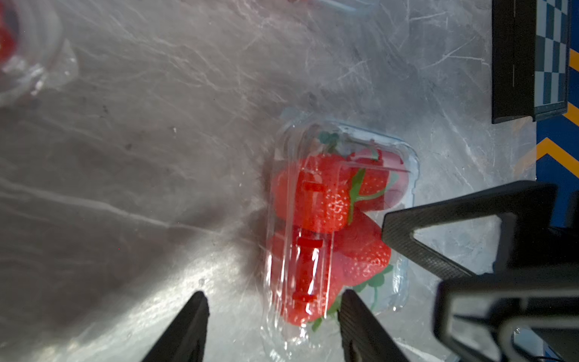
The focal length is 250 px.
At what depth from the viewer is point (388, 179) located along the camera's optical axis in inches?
5.96

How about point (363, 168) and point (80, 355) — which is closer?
point (80, 355)

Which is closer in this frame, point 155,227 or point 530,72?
point 155,227

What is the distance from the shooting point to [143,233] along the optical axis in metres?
0.106

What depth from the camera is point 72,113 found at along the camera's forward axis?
87 millimetres

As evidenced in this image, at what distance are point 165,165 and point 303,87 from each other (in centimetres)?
8.5

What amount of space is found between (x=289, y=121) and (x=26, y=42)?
0.361 feet

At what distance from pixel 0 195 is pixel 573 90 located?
67.6cm

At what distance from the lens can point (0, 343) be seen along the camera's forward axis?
8.4 centimetres

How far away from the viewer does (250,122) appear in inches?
5.05

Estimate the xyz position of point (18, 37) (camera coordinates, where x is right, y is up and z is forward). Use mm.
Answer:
(-89, 44, 75)

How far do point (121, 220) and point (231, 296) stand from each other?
64 millimetres

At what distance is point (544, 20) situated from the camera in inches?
11.38

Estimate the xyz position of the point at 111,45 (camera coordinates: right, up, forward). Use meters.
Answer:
(-0.068, 0.049, 0.090)

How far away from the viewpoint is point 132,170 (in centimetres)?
10.0

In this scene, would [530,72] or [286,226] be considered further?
[530,72]

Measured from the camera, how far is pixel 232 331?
13.6 cm

